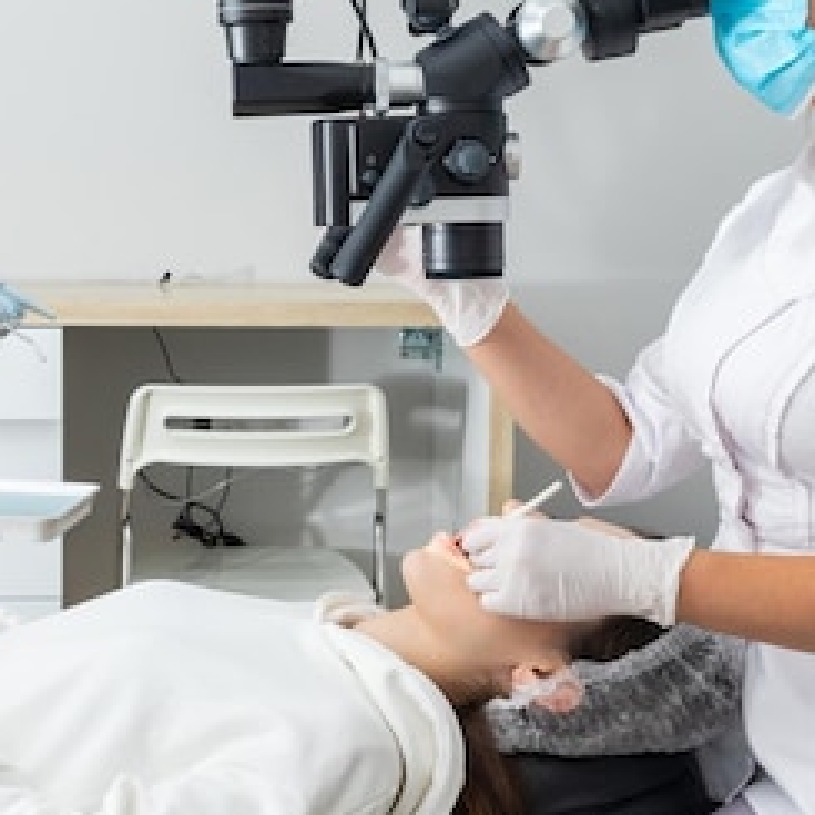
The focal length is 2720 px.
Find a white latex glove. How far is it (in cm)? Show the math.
Pixel: (573, 570)
Edge pixels: (470, 560), (676, 580)
Size in the image = √((676 − 470)² + (580 − 560)²) = 207 px
Actual size ≈ 15.4 cm
Depth = focal length × actual size ÷ size in the image = 2720 × 15.4 ÷ 207 = 202.4 cm
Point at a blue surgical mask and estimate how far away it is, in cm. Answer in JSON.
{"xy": [776, 31], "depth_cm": 214.3}
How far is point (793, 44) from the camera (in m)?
2.136
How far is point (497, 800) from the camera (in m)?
2.044
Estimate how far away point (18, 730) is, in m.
2.065
